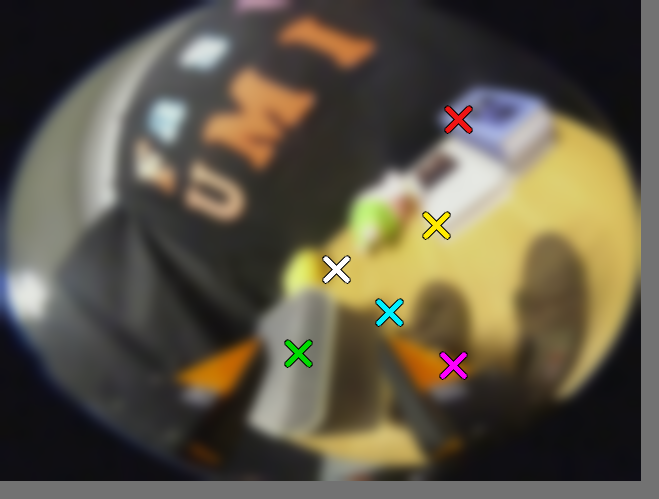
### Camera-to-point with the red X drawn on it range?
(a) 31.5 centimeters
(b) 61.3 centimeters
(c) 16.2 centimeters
a

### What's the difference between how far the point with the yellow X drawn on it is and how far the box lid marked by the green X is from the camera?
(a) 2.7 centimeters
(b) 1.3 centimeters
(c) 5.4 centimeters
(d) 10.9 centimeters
d

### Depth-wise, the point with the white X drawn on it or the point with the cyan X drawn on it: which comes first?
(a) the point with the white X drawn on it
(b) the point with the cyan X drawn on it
b

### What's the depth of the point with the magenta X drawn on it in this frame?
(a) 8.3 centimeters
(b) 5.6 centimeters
a

